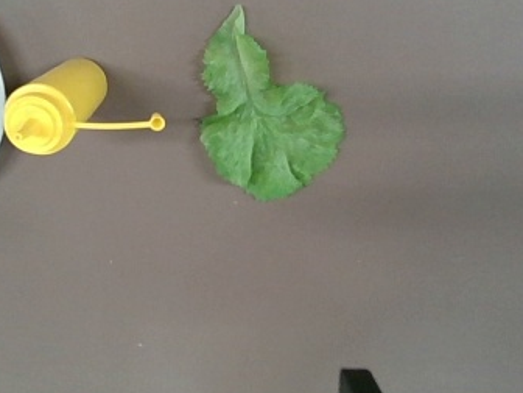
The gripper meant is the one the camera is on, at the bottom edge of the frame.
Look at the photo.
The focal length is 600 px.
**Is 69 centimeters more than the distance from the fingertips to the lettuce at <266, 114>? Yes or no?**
yes

